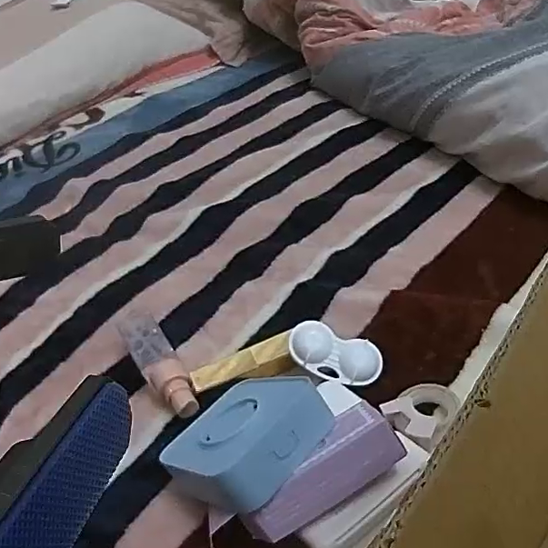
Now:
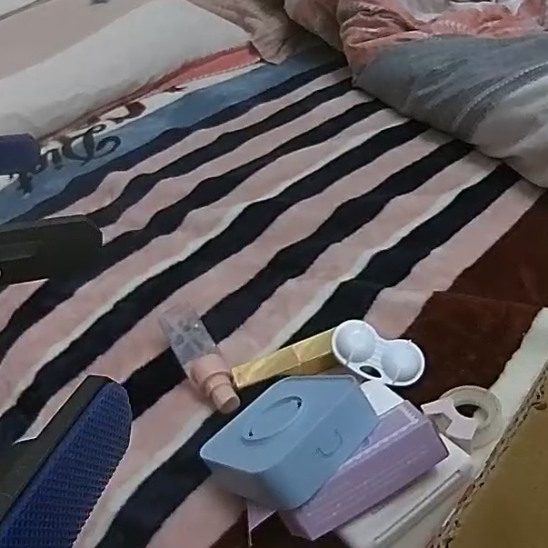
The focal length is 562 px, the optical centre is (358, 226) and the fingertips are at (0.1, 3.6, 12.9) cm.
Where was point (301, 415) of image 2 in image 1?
[256, 417]
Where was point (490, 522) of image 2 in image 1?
[434, 522]
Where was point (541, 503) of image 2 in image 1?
[490, 503]
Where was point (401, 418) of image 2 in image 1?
[357, 418]
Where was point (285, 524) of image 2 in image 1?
[246, 527]
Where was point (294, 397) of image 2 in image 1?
[250, 400]
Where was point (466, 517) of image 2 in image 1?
[407, 518]
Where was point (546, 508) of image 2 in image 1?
[497, 507]
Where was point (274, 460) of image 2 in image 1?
[229, 463]
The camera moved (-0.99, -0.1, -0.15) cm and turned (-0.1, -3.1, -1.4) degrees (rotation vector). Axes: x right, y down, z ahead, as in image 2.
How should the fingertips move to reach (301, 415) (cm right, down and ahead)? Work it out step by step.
In image 1: (256, 417)
Lens distortion: too large to triangulate
Depth by eye ≈ 28.2 cm
Right of the camera ≈ -3.0 cm
Down from the camera ≈ 9.9 cm
From the fingertips = (right, down, depth) - fingertips = (-3.0, 9.9, 28.2) - (0.1, 3.6, 12.9) = (-3.1, 6.3, 15.3) cm
Between the fingers? no
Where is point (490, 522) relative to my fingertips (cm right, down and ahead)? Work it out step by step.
In image 1: (434, 522)
Lens distortion: too large to triangulate
Depth by eye ≈ 13.2 cm
Right of the camera ≈ 3.5 cm
Down from the camera ≈ 7.9 cm
From the fingertips = (right, down, depth) - fingertips = (3.5, 7.9, 13.2) - (0.1, 3.6, 12.9) = (3.4, 4.3, 0.3) cm
Between the fingers? no
